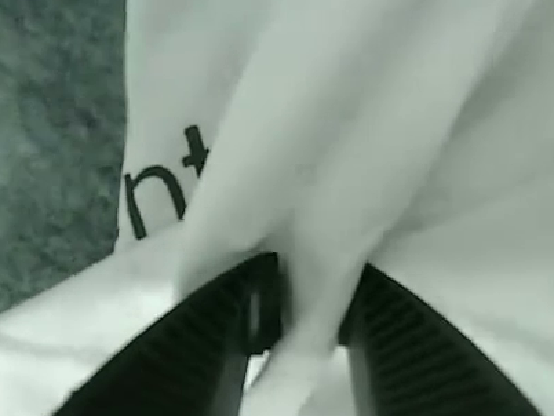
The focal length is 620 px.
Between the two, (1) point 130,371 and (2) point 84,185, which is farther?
(2) point 84,185

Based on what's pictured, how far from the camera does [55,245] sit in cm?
13.8

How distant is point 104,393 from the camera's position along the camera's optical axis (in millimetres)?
99

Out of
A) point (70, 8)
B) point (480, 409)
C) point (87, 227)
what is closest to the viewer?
point (480, 409)

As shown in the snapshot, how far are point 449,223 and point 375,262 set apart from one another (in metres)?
0.020

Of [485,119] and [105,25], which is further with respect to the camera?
[485,119]

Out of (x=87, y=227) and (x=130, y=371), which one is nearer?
(x=130, y=371)

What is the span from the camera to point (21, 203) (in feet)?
0.440

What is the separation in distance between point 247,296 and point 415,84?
0.058 meters

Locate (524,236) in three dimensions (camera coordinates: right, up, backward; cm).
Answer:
(5.9, -0.7, -14.6)

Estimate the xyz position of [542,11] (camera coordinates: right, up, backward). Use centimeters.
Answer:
(5.7, 4.2, -12.9)

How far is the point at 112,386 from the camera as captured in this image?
0.331 feet

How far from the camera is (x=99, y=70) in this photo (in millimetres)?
120

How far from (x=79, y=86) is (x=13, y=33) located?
1.5cm

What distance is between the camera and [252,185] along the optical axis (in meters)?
0.140

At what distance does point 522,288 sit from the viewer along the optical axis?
5.86 inches

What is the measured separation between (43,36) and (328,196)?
0.222ft

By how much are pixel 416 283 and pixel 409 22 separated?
0.061 m

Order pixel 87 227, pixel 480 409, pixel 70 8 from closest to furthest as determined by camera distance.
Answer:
pixel 480 409, pixel 70 8, pixel 87 227

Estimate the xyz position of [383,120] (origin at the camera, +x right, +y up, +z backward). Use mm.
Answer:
(24, 19, -136)

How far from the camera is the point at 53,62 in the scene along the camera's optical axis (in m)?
0.120

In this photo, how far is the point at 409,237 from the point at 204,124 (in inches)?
2.18

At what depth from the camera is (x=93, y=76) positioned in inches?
4.76
